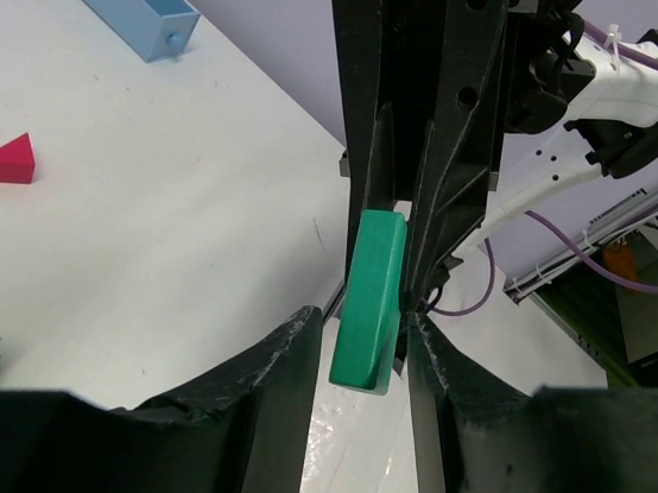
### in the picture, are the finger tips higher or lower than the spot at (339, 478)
higher

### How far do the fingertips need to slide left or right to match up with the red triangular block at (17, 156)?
left: 33.3 centimeters

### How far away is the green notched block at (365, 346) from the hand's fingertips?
around 0.9 centimeters

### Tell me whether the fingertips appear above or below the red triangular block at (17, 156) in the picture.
below

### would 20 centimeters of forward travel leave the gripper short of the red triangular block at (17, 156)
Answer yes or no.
yes

